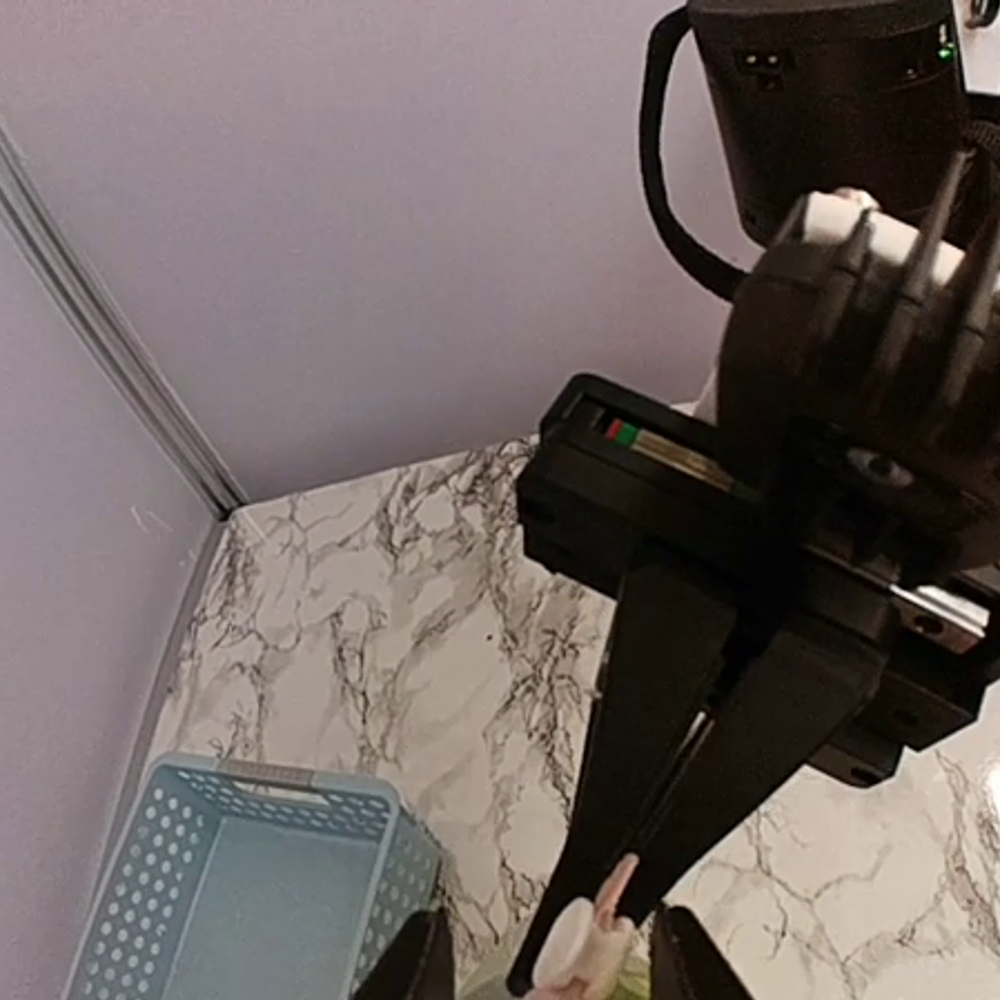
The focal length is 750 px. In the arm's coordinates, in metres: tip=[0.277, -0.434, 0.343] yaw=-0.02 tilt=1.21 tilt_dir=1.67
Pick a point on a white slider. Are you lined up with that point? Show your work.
White slider: pixel (597, 947)
Spot straight below the gripper: (581, 964)
Gap right in the picture ≈ 0.002 m
Gap up in the picture ≈ 0.003 m
Picture right, in the arm's axes = (cos(yaw), sin(yaw)) = (cos(-0.02), sin(-0.02)) = (1.000, -0.020)
Picture up, in the arm's axes = (-sin(yaw), cos(yaw)) = (0.020, 1.000)
Move = gap right · picture right + gap up · picture up = 0.002 · (1.000, -0.020) + 0.003 · (0.020, 1.000) = (0.002, 0.003) m
New position = tip + move = (0.277, -0.434) + (0.002, 0.003) = (0.279, -0.431) m
Distance to move = √(0.002² + 0.003²) = 0.004 m
Lined up (within 0.02 m)? 0.004 < 0.02, so yes
